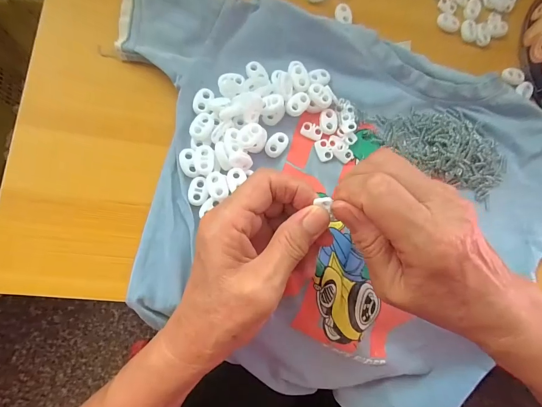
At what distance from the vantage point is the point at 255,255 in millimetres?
187

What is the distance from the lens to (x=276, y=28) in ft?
0.84

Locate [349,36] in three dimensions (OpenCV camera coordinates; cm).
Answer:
(6.8, -14.4, 26.5)

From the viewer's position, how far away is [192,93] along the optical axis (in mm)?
247

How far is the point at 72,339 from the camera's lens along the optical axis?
68.2 centimetres

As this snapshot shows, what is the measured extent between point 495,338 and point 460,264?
6.0 cm

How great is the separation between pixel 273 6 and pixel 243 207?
18.0 centimetres

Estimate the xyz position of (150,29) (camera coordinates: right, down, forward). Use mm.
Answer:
(-97, -141, 249)

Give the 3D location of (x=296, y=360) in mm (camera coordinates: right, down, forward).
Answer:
(21, 130, 255)

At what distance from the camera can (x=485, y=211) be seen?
28.3cm

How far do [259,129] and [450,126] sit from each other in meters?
0.17

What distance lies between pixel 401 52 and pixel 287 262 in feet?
0.71

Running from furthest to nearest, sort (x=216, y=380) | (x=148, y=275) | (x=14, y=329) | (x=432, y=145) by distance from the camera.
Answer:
(x=14, y=329)
(x=216, y=380)
(x=432, y=145)
(x=148, y=275)

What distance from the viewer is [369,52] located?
268 mm

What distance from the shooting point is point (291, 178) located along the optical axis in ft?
0.62

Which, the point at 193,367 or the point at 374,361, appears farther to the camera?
the point at 374,361

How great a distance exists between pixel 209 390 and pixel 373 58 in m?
0.38

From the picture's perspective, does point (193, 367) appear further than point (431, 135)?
No

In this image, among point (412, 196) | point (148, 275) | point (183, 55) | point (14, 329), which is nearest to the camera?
point (412, 196)

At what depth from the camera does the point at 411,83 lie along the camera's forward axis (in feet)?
0.91

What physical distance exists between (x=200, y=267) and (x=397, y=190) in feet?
0.38

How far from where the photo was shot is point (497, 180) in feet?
0.94

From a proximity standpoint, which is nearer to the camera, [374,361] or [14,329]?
[374,361]
